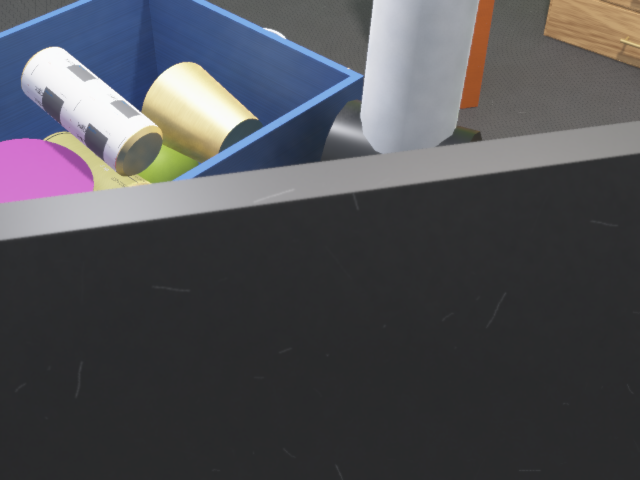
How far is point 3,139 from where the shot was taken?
0.89 metres

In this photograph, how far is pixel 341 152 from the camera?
0.70 m

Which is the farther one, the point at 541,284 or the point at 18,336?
the point at 541,284

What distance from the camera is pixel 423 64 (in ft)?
2.10

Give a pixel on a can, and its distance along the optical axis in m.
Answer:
(92, 111), 0.750 m

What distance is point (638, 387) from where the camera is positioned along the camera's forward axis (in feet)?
1.47

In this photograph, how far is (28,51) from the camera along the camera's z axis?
2.822ft

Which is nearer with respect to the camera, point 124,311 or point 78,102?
point 124,311

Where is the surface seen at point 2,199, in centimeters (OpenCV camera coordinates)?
(-26.0, -3.3, 72.3)

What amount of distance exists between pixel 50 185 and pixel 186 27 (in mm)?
264

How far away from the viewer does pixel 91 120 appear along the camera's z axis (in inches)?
29.48

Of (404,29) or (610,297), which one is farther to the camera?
(404,29)

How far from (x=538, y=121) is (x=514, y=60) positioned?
32.1cm

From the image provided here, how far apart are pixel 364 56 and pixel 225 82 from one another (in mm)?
1765

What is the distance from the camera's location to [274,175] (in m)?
0.32

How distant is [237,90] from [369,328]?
58.9 centimetres

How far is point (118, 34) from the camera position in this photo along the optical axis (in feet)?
3.07

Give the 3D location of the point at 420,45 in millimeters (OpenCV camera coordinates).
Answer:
(72, -140, 634)
